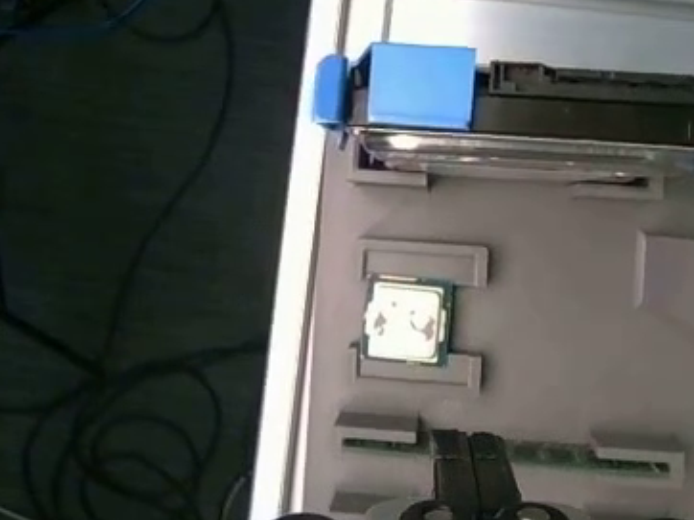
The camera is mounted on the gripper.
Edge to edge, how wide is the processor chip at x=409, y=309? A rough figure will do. 4 cm
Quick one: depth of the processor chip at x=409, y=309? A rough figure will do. 32 cm
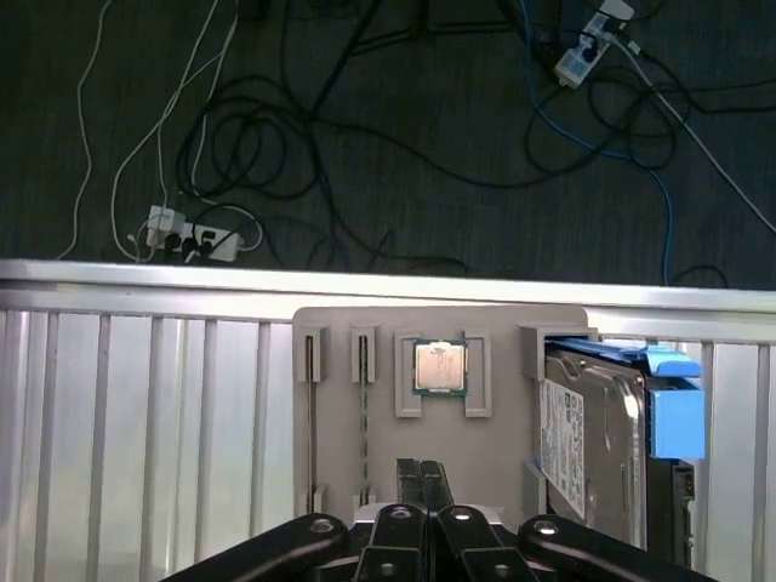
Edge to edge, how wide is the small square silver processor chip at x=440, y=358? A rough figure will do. 4 cm
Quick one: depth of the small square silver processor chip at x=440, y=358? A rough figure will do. 32 cm
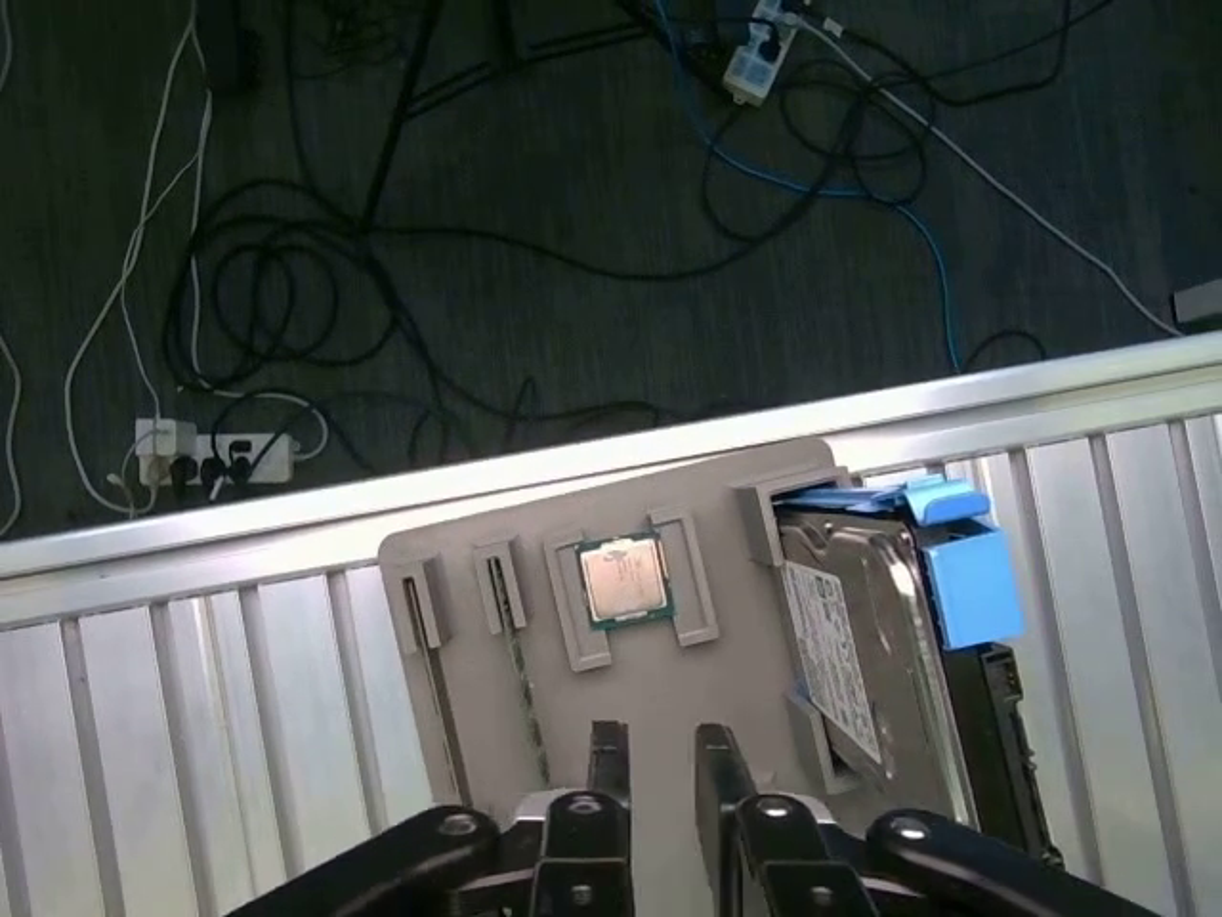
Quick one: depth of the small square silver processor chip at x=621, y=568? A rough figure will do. 32 cm
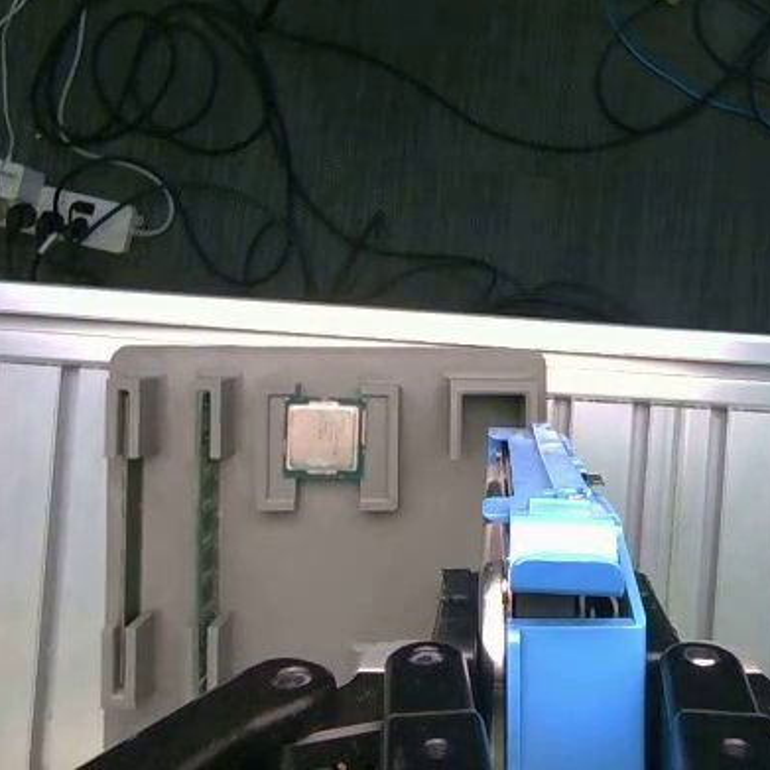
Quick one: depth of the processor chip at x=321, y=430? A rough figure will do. 35 cm
